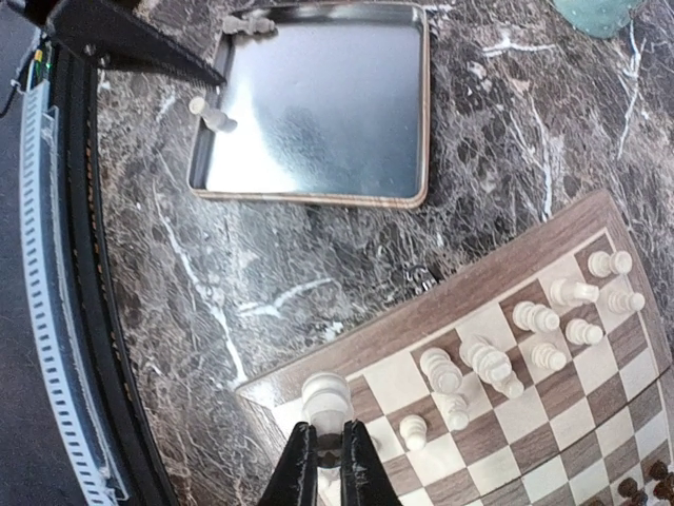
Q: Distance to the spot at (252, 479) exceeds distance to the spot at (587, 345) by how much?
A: around 5.1 cm
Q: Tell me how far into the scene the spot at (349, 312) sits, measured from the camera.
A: around 23.7 cm
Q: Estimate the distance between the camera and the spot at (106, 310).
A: around 26.6 cm
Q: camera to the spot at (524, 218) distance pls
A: around 22.3 cm
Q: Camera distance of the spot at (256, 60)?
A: around 26.0 cm
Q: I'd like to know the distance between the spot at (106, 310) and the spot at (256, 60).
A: around 24.2 cm
